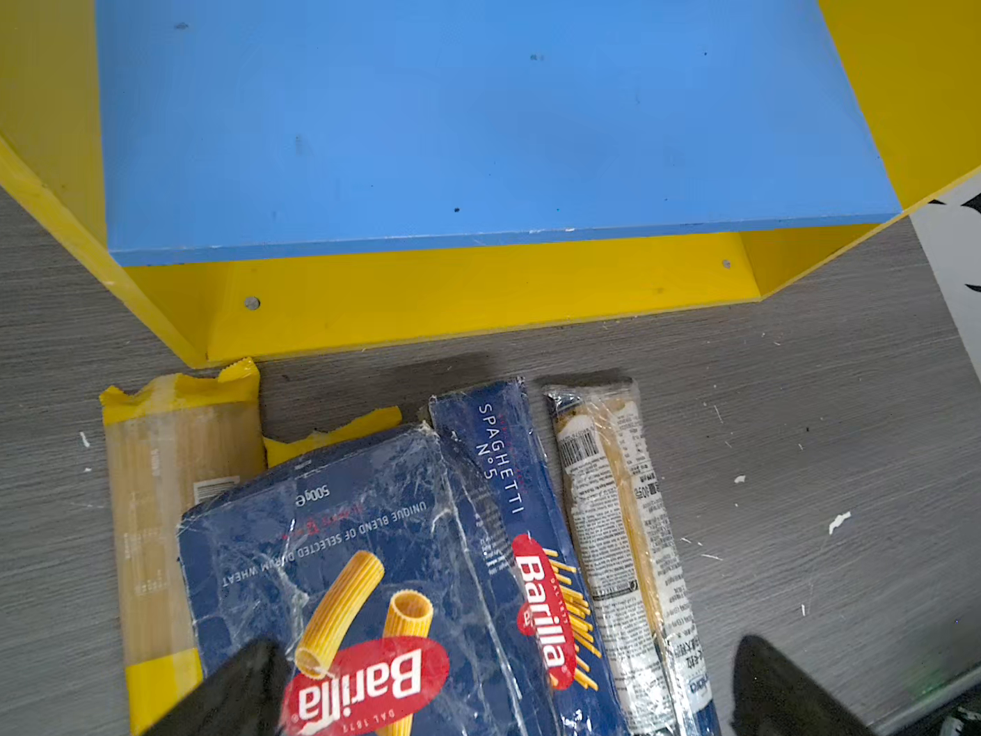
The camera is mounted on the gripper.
Are the gripper fingertips closer than 11 cm to the navy-ended bag near column 619, row 551?
1. No
2. Yes
Answer: 1. No
does the tool need to go right to center on the rigatoni block near column 381, row 615
1. Yes
2. No
Answer: 2. No
What's the approach distance from the fingertips to the rigatoni block near column 381, row 615?
1. 9 cm
2. 5 cm
3. 19 cm
4. 2 cm
Answer: 1. 9 cm
